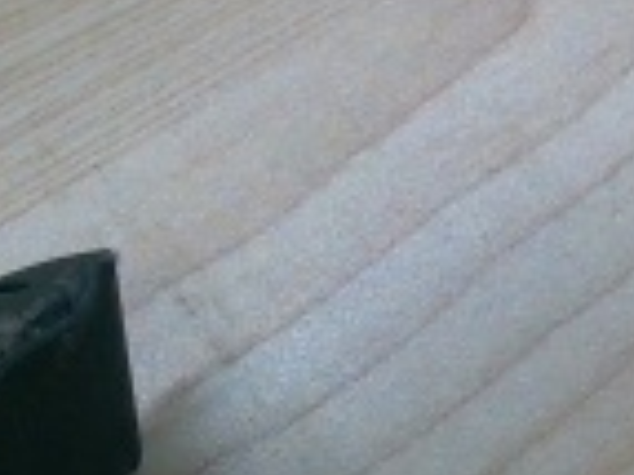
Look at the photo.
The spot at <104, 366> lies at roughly 8.9 centimeters from the camera.
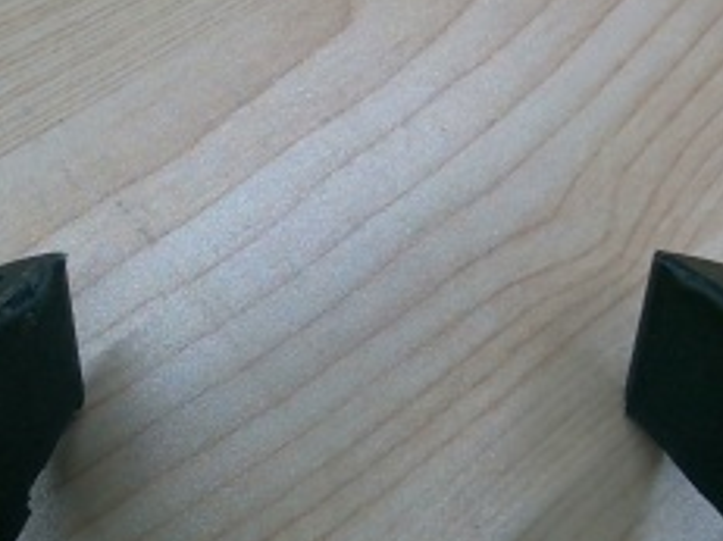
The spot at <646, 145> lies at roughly 12.5 centimeters from the camera.
